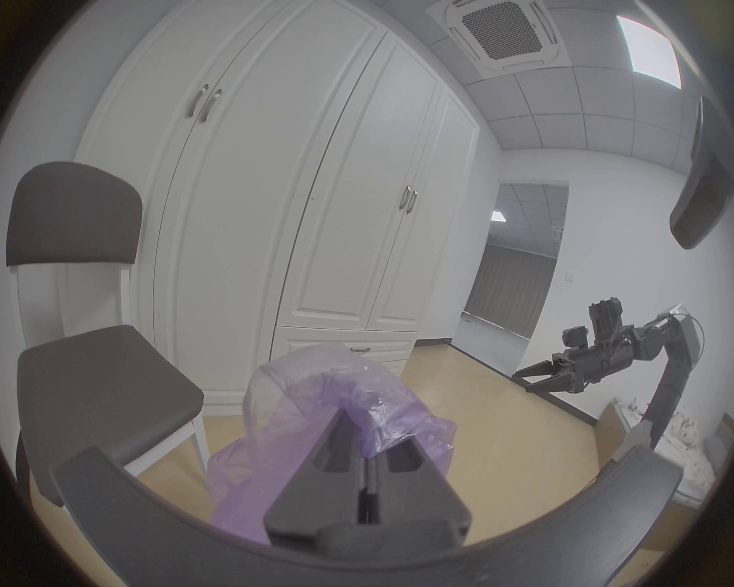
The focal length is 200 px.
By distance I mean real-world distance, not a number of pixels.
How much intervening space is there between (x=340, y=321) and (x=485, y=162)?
2.632 metres

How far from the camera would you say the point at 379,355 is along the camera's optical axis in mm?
999

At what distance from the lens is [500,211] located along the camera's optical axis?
3876mm

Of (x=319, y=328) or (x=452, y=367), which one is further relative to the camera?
(x=452, y=367)

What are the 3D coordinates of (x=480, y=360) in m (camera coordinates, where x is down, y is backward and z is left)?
(0.861, -2.299, -1.497)

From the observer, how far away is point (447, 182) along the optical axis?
0.895m

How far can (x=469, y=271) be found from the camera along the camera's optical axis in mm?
2405

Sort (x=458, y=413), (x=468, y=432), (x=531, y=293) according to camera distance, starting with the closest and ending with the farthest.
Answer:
(x=468, y=432)
(x=458, y=413)
(x=531, y=293)

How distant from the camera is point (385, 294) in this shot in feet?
2.934

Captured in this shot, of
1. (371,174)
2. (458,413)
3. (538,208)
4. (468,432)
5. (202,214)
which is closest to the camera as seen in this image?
(202,214)

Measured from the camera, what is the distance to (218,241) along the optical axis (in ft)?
1.545

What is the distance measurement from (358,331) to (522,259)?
638.8 cm

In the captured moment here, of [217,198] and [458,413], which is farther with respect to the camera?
[458,413]

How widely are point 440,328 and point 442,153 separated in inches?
79.96

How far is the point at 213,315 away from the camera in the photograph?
519mm

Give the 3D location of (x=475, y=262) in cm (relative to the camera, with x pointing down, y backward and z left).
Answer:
(-43.2, -242.9, -146.4)

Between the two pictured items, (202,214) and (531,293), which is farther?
(531,293)

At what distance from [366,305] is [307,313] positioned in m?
0.263

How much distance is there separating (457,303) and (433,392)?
147.1 centimetres

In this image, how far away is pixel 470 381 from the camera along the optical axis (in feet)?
5.336

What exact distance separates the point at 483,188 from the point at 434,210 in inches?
72.56

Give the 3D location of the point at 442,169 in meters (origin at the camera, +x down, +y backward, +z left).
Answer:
(-0.622, -0.844, -0.377)

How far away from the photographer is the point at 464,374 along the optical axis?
1.760 metres
